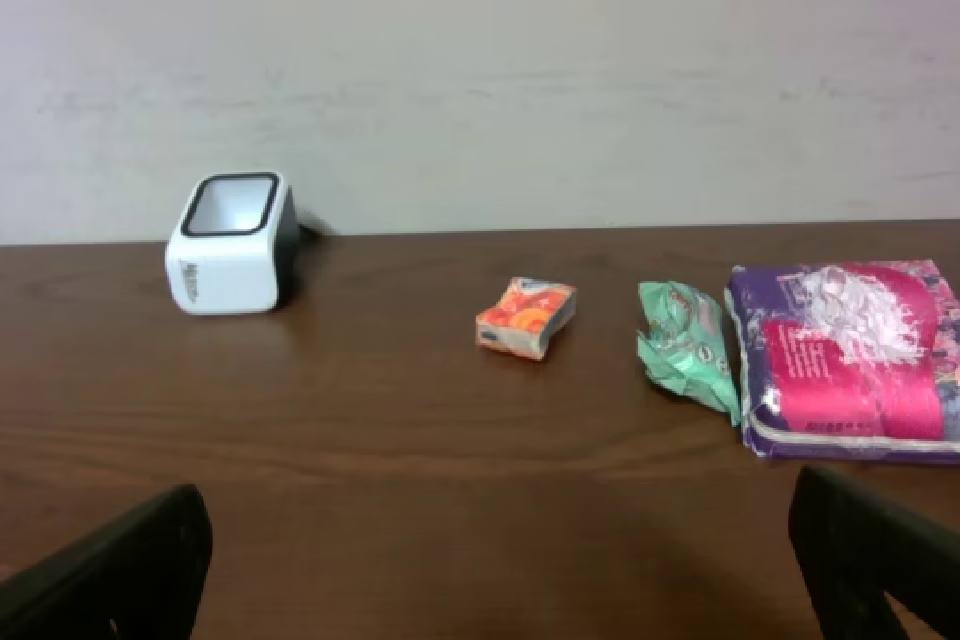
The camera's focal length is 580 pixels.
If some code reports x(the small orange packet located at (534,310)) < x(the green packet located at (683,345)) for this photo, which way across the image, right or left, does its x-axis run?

right

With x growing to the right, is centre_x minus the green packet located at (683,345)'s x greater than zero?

no

